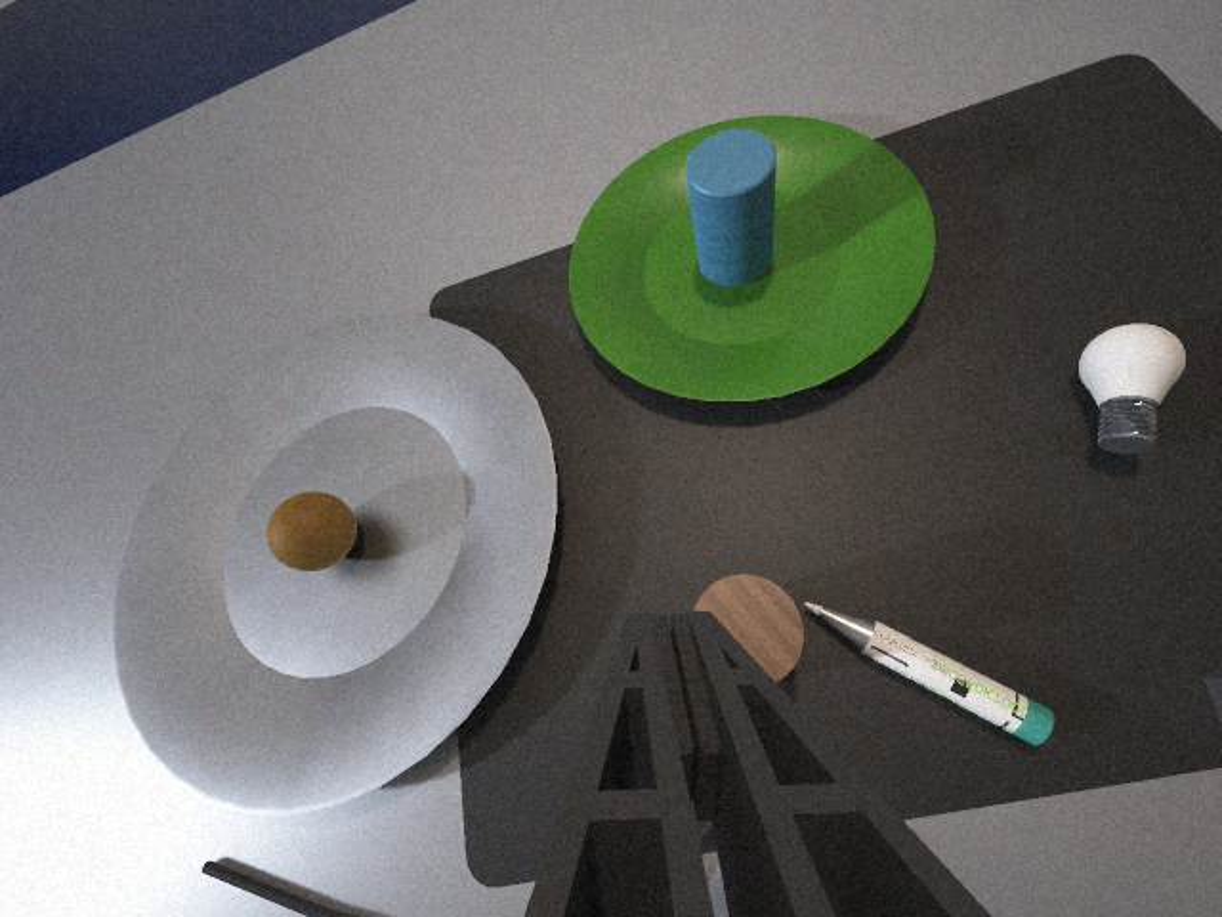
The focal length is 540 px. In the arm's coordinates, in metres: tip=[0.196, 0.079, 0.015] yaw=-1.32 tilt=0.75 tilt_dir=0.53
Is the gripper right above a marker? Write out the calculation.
Marker: pixel (944, 677)
Going straight down, the gripper lands at: (716, 661)
Offset right in the image ≈ 0.078 m
Offset up in the image ≈ -0.007 m
Image right, in the arm's axes = (cos(yaw), sin(yaw)) = (cos(-1.32), sin(-1.32)) = (0.248, -0.969)
Image up, in the arm's axes = (-sin(yaw), cos(yaw)) = (0.969, 0.248)
Move = offset right · image right + offset up · image up = 0.078 · (0.248, -0.969) + (-0.007) · (0.969, 0.248) = (0.013, -0.077) m
New position = tip + move = (0.196, 0.079) + (0.013, -0.077) = (0.209, 0.002) m
Length of the move = √(0.013² + (-0.077)²) = 0.078 m
Lined up (within 0.02 m)? 0.078 ≥ 0.02, so no
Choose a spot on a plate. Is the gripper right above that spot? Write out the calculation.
Plate: pixel (772, 319)
Going straight down, the gripper lands at: (716, 661)
Offset right in the image ≈ 0.041 m
Offset up in the image ≈ 0.163 m
Image right, in the arm's axes = (cos(yaw), sin(yaw)) = (cos(-1.32), sin(-1.32)) = (0.248, -0.969)
Image up, in the arm's axes = (-sin(yaw), cos(yaw)) = (0.969, 0.248)
Move = offset right · image right + offset up · image up = 0.041 · (0.248, -0.969) + 0.163 · (0.969, 0.248) = (0.168, 0.001) m
New position = tip + move = (0.196, 0.079) + (0.168, 0.001) = (0.364, 0.080) m
Length of the move = √(0.168² + 0.001²) = 0.168 m
Lined up (within 0.02 m)? 0.168 ≥ 0.02, so no
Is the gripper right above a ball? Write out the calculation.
Ball: pixel (312, 532)
Going straight down, the gripper lands at: (716, 661)
Offset right in the image ≈ -0.183 m
Offset up in the image ≈ 0.064 m
Image right, in the arm's axes = (cos(yaw), sin(yaw)) = (cos(-1.32), sin(-1.32)) = (0.248, -0.969)
Image up, in the arm's axes = (-sin(yaw), cos(yaw)) = (0.969, 0.248)
Move = offset right · image right + offset up · image up = -0.183 · (0.248, -0.969) + 0.064 · (0.969, 0.248) = (0.017, 0.193) m
New position = tip + move = (0.196, 0.079) + (0.017, 0.193) = (0.213, 0.272) m
Length of the move = √(0.017² + 0.193²) = 0.194 m
Lined up (within 0.02 m)? 0.194 ≥ 0.02, so no
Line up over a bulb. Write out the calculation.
Bulb: pixel (1131, 383)
Going straight down, the gripper lands at: (716, 661)
Offset right in the image ≈ 0.163 m
Offset up in the image ≈ 0.095 m
Image right, in the arm's axes = (cos(yaw), sin(yaw)) = (cos(-1.32), sin(-1.32)) = (0.248, -0.969)
Image up, in the arm's axes = (-sin(yaw), cos(yaw)) = (0.969, 0.248)
Move = offset right · image right + offset up · image up = 0.163 · (0.248, -0.969) + 0.095 · (0.969, 0.248) = (0.132, -0.134) m
New position = tip + move = (0.196, 0.079) + (0.132, -0.134) = (0.328, -0.055) m
Length of the move = √(0.132² + (-0.134)²) = 0.188 m
Lined up before moving (within 0.02 m)? 0.188 ≥ 0.02, so no
